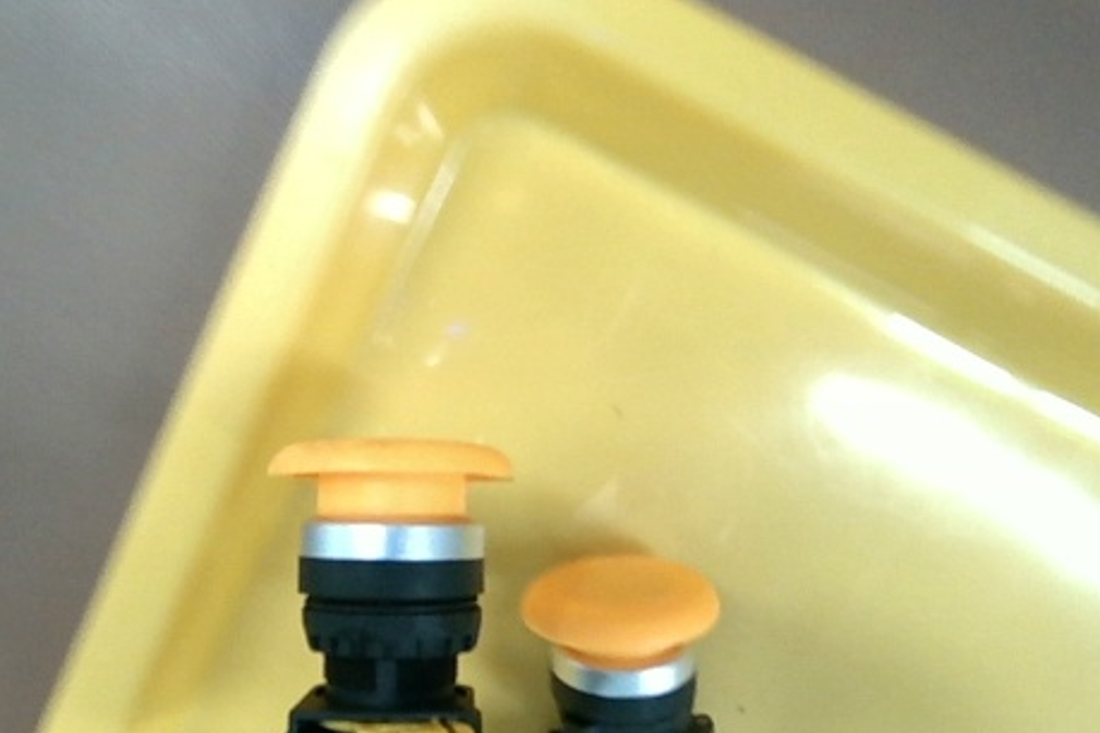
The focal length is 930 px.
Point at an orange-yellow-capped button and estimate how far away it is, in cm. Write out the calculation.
Location: (621, 612)
Opposite edges: (523, 612), (717, 612)
Size in pixels = 717 − 523 = 194 px
True size ≈ 3.7 cm
Depth = focal length × true size / size in pixels = 930 × 3.7 / 194 = 17.7 cm
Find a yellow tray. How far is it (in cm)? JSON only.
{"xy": [775, 341], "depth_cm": 19.3}
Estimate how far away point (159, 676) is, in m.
0.188
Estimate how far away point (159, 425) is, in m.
0.197
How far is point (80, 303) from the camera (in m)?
0.192
